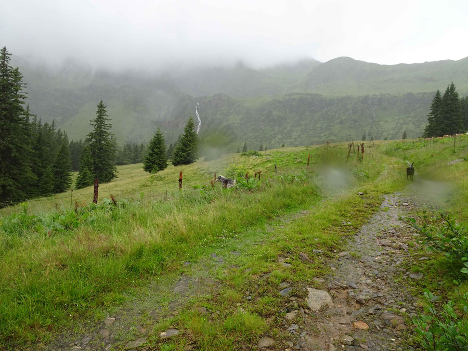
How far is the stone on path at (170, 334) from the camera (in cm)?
291.8
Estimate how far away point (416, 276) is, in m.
3.896
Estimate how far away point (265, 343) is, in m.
2.713
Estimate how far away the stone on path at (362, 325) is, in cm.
293.2
